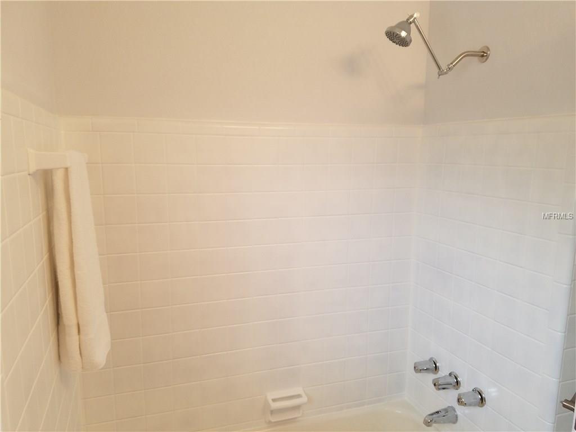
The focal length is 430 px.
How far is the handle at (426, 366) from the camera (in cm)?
192.3
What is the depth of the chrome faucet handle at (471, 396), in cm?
166.4
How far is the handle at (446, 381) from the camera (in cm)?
179.3
